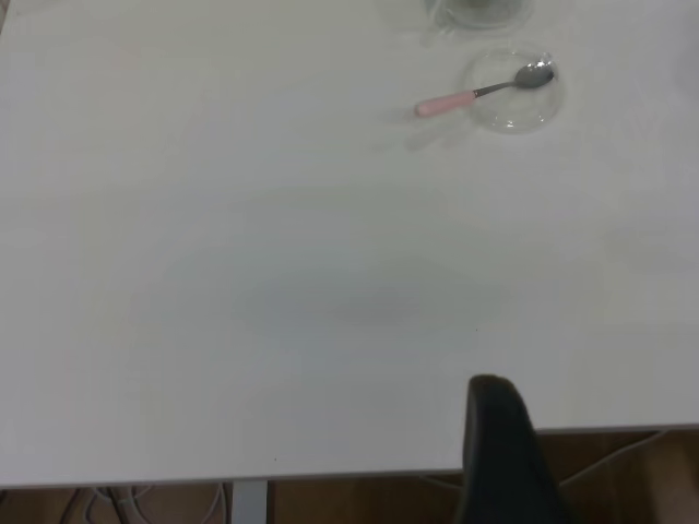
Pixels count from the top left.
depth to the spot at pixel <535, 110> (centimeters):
56.8
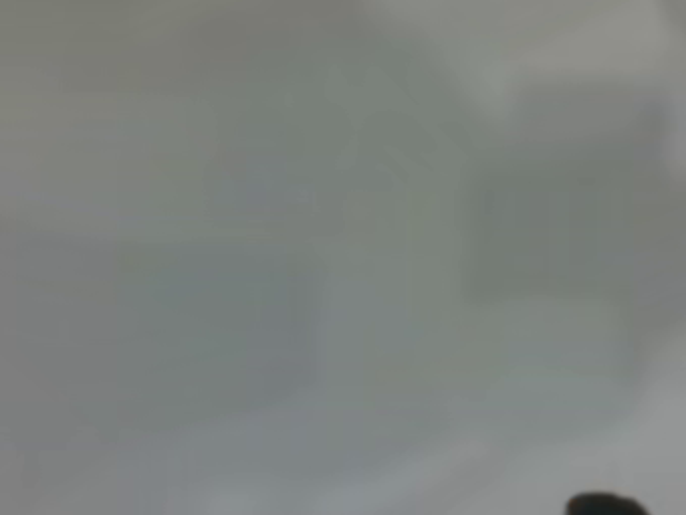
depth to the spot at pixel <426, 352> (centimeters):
19.7
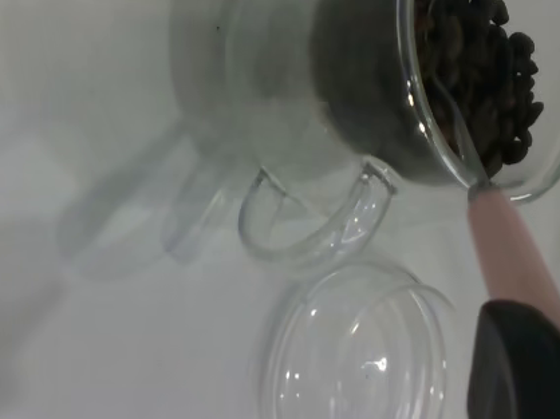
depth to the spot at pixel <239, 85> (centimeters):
25.8
